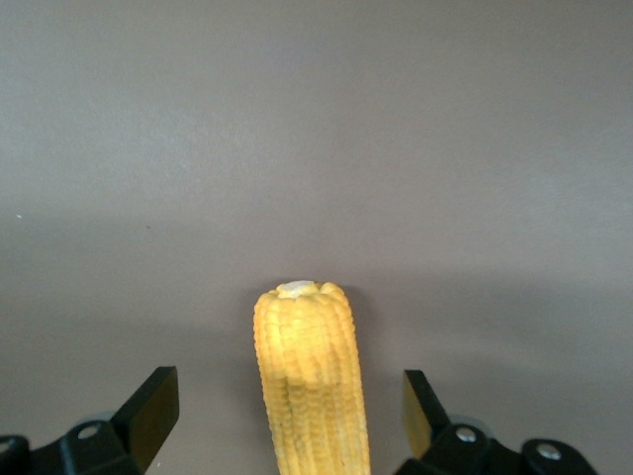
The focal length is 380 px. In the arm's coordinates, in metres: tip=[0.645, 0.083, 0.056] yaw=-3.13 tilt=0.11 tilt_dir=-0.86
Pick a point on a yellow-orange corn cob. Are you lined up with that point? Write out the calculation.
Yellow-orange corn cob: pixel (309, 381)
Going straight down, the gripper lands at: (297, 365)
Error right in the picture ≈ 0.005 m
Error up in the picture ≈ -0.008 m
Picture right, in the arm's axes = (cos(yaw), sin(yaw)) = (cos(-3.13), sin(-3.13)) = (-1.000, -0.012)
Picture up, in the arm's axes = (-sin(yaw), cos(yaw)) = (0.012, -1.000)
Move = error right * picture right + error up * picture up = 0.005 * (-1.000, -0.012) + (-0.008) * (0.012, -1.000) = (-0.005, 0.008) m
Goal = tip + move = (0.645, 0.083) + (-0.005, 0.008) = (0.640, 0.091) m
Length of the move = sqrt((-0.005)^2 + 0.008^2) = 0.009 m
Lined up (within 0.02 m)? 0.009 < 0.02, so yes
